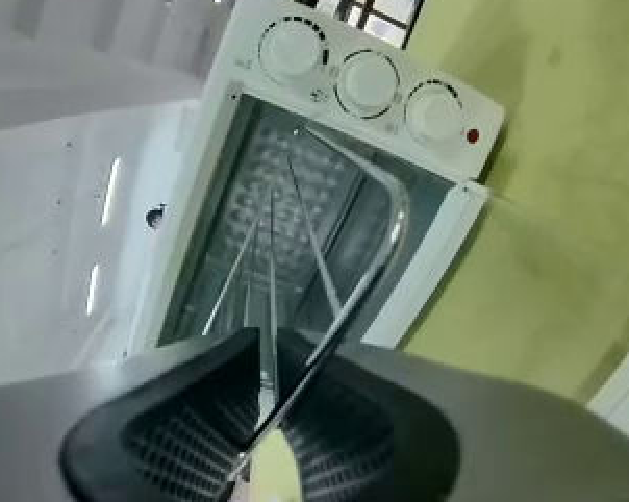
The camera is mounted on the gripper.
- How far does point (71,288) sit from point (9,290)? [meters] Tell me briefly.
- Close to 1.64 m.
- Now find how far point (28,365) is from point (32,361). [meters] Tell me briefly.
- approx 0.10 m
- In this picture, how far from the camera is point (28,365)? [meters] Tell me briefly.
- About 4.17 m from the camera.
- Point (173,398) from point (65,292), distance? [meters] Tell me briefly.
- Around 6.62 m.
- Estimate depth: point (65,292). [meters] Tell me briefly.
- I'd estimate 4.86 m.
